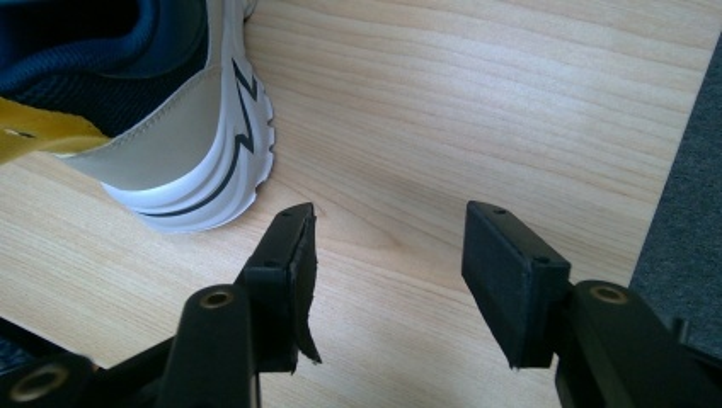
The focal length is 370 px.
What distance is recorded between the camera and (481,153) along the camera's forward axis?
0.583ft

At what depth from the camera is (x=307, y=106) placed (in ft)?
0.627

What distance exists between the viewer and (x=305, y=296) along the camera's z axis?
0.085 metres

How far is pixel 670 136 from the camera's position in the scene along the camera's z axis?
16.7cm

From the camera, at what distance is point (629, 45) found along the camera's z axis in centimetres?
17.2

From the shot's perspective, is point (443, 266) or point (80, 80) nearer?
point (80, 80)

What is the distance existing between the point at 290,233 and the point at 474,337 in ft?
0.406

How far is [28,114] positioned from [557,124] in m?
0.198

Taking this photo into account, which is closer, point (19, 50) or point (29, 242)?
point (19, 50)

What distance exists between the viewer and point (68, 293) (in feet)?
0.664

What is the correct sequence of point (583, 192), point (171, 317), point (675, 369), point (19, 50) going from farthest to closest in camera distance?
1. point (171, 317)
2. point (583, 192)
3. point (19, 50)
4. point (675, 369)

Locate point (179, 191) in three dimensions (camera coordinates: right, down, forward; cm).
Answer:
(-7.4, -0.6, 15.2)

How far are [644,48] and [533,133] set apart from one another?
0.208 ft

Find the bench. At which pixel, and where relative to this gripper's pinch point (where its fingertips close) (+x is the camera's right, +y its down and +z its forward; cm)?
(475, 109), offset (4.8, -5.5, 6.7)

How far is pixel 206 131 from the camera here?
15.0 centimetres

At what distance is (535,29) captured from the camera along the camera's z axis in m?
0.178

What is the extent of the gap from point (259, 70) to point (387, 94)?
70 millimetres

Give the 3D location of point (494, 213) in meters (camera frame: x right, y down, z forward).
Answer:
(0.034, 0.002, 0.094)
